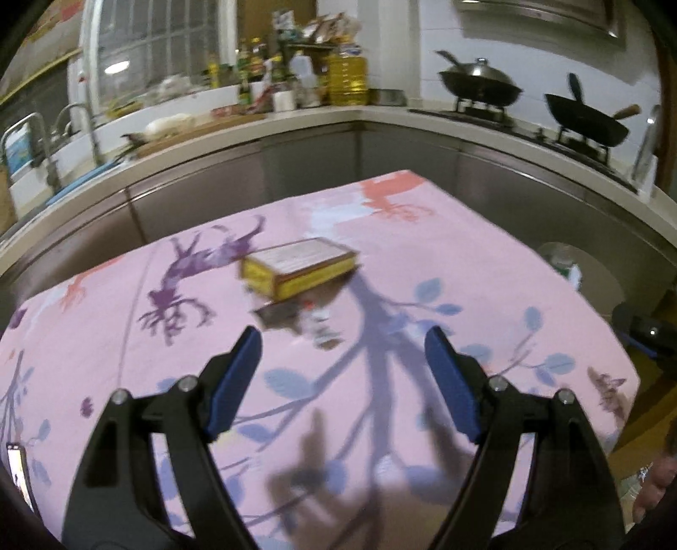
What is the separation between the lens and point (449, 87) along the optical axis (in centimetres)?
67.6

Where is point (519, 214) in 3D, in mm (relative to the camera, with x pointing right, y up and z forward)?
(467, 140, 563)

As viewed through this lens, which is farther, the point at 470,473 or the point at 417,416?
the point at 417,416

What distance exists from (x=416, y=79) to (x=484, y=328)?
49.96 inches

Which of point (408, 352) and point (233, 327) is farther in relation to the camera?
point (233, 327)

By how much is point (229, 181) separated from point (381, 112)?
1.697 ft

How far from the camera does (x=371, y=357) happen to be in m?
0.22

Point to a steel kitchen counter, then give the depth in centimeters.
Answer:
(380,139), 79.5 centimeters

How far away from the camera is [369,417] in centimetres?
17.7

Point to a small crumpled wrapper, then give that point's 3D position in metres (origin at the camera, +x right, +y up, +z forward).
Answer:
(315, 324), at (-0.026, -0.054, 0.246)

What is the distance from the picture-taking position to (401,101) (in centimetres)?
101.3

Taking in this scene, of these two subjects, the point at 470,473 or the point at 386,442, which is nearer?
the point at 470,473

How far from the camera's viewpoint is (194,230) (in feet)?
1.31

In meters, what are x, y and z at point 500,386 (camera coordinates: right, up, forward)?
(0.053, -0.040, 0.069)

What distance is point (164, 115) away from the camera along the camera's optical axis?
2.363ft

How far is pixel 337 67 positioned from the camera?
2.766 ft

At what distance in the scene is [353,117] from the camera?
30.96 inches

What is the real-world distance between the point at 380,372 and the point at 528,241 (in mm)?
615

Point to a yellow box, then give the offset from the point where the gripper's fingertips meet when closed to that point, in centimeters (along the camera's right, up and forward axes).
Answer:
[298, 270], offset (-3.7, 3.3, 8.6)

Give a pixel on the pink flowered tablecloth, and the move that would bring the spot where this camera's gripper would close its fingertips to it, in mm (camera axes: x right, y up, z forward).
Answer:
(465, 262), offset (158, 41, 178)

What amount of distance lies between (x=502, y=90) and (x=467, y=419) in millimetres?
915
